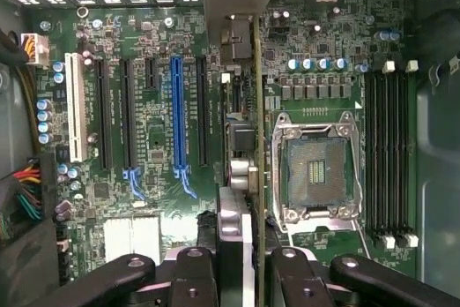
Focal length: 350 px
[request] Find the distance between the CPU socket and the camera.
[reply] 0.296 meters
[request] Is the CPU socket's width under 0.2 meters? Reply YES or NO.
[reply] YES
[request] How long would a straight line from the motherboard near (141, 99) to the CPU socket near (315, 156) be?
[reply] 0.155 meters
